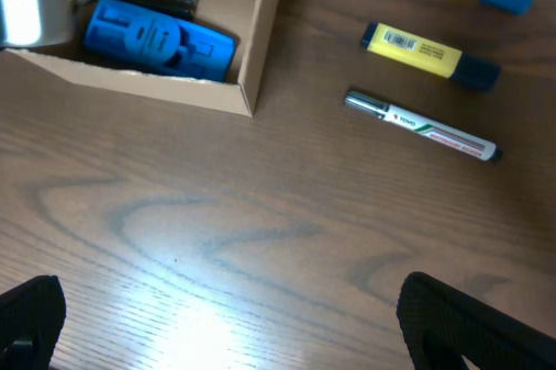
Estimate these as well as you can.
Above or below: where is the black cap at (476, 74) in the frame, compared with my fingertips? above
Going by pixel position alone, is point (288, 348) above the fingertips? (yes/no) no
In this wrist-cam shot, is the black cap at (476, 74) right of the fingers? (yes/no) yes
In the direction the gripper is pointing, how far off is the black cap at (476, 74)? about 23.8 cm
